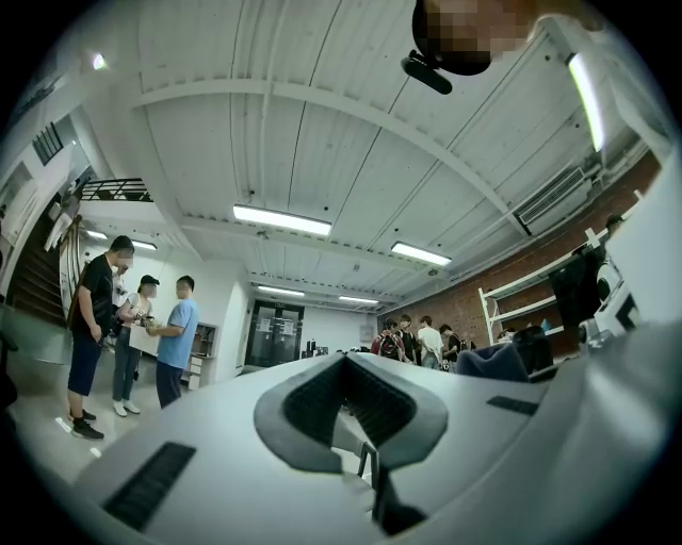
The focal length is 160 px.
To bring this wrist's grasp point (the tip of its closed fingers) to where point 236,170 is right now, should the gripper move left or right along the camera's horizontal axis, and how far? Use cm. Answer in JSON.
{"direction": "left", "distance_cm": 128.6}

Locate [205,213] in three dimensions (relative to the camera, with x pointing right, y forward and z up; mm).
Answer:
(-2249, 2080, 985)

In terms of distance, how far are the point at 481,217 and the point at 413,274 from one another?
1.828m

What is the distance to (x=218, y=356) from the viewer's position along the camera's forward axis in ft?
8.126

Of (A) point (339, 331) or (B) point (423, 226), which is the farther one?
(A) point (339, 331)

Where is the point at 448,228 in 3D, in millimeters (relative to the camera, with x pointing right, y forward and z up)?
(1766, 2335, 747)

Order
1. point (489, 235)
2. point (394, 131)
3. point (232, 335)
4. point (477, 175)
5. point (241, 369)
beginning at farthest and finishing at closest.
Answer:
point (241, 369), point (232, 335), point (489, 235), point (477, 175), point (394, 131)

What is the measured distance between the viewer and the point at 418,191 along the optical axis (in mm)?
1807

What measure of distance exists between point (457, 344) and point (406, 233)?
2.175 metres

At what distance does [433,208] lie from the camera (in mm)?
2016

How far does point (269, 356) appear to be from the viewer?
435.2cm

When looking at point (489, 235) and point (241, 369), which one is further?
point (241, 369)

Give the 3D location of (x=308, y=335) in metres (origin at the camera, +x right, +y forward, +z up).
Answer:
(-1.051, 4.811, -1.987)

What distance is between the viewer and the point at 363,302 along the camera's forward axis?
5.188 metres

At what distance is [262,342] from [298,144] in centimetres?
509.5

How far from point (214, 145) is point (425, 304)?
5.426m

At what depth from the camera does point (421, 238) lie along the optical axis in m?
2.636

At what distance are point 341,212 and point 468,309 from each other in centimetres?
337.5

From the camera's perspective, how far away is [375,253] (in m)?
3.030

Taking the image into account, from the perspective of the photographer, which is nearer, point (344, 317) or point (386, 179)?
point (386, 179)

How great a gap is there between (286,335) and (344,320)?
1976 mm

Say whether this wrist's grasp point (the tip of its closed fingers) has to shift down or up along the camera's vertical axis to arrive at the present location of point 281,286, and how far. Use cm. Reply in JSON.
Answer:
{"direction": "down", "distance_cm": 32.6}

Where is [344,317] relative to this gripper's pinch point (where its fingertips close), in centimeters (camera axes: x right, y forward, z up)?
(9.0, 521.6, -147.0)

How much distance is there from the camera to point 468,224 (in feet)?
7.194

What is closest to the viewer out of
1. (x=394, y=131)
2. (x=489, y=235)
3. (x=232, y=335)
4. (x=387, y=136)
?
(x=394, y=131)

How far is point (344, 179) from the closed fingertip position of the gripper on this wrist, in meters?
1.996

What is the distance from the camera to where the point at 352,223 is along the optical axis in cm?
238.7
